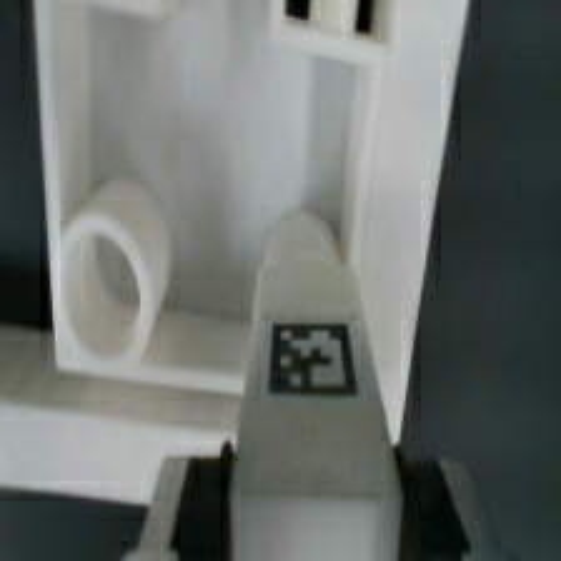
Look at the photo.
Looking through the camera, the spot at (31, 246) is about 0.16 m away.
In this photo, of the spot at (264, 482) and the spot at (296, 91), the more distant one is the spot at (296, 91).
The straight-line distance between the spot at (86, 359) and the spot at (296, 91) is 0.09 m.
